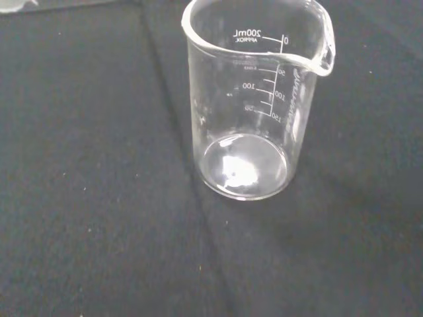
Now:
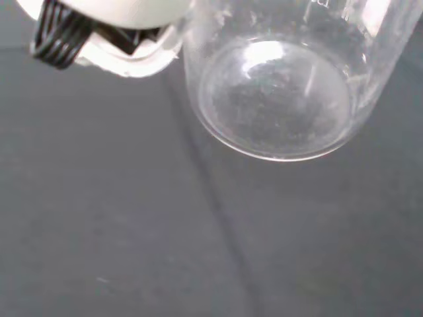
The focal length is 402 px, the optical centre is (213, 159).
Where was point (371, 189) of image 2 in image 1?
[309, 125]
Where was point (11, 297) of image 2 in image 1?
[20, 201]
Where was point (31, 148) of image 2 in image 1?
[33, 95]
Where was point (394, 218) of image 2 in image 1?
[322, 147]
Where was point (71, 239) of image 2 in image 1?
[64, 162]
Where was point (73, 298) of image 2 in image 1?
[65, 202]
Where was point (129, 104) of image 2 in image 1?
[115, 57]
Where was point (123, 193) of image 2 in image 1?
[106, 129]
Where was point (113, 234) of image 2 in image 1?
[97, 159]
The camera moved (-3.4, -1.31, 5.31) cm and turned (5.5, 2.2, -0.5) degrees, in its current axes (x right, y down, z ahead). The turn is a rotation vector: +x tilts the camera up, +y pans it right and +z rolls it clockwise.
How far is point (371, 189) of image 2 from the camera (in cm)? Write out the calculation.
Same point in image 1: (309, 125)
Lens distortion: small
With the camera's turn undone = (309, 125) rotated by (-5.5, -2.2, 0.5) degrees = (293, 165)
Disparity in x = 293 - 371 = -78 px
Pixels from centre = 293 - 213 = 80 px
Depth = (focal length · move right - pixels from centre · move ahead) / disparity = (402 · (-3.4) - 80 · 5.31) / (-78) = (-1366.8 - 424.8) / (-78) = -1791.6 / (-78) = 23.0 cm
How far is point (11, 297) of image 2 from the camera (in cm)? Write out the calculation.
Same point in image 1: (20, 201)
Lens distortion: small
With the camera's turn undone = (20, 201) rotated by (-5.5, -2.2, 0.5) degrees = (-3, 240)
Disparity in y = 240 - 297 = -57 px
Pixels from centre = 240 - 159 = 81 px
Depth = (focal length · move down - pixels from centre · move ahead) / disparity = (402 · (-1.31) - 81 · 5.31) / (-57) = (-526.62 - 430.11) / (-57) = -956.73 / (-57) = 16.8 cm
